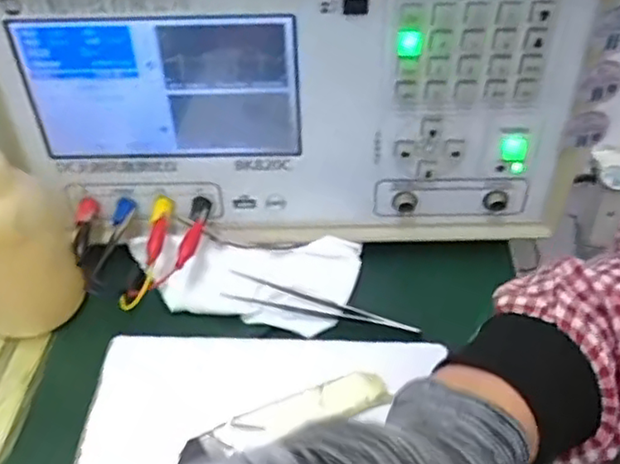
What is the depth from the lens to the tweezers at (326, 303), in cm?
40.3
